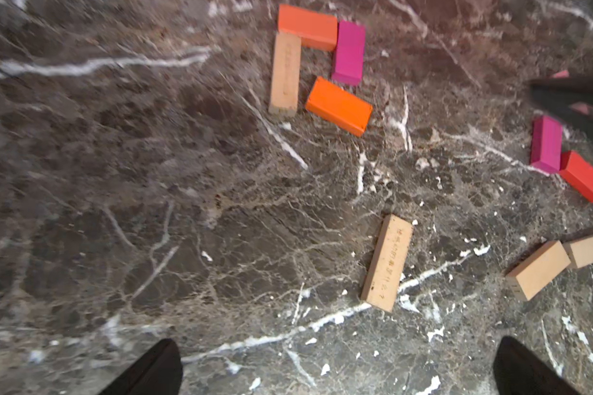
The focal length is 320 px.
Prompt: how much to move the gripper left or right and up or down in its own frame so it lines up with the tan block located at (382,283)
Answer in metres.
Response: The sideways and vertical offset from the gripper's axis to the tan block located at (382,283) is 0.04 m right and 0.12 m down.

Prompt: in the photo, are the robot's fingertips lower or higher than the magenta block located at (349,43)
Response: In the photo, the robot's fingertips appear lower than the magenta block located at (349,43).

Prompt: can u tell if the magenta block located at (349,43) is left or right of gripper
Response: Right, that's it.

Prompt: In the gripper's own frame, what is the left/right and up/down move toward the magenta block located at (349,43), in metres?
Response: It's 0.02 m right and 0.05 m up in the gripper's frame.

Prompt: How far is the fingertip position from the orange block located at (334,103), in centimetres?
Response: The gap is 24 cm.

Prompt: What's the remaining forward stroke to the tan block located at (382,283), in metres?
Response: Roughly 0.14 m.

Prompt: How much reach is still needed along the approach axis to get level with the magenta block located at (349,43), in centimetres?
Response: 29 cm more.

